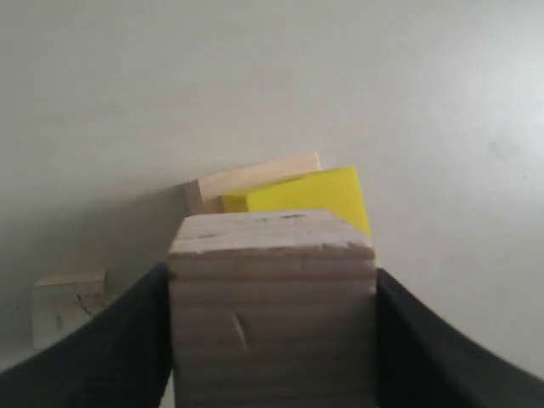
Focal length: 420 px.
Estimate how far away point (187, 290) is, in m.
0.10
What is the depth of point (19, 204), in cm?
28.7
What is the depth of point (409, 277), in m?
0.39
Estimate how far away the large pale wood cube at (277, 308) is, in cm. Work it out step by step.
Real size ≈ 4.9 cm
Opposite edges: (171, 308), (373, 308)
Size in the image = 373 - 171 = 202 px
Depth = focal length × real size / size in the image = 420 × 4.9 / 202 = 10.2 cm
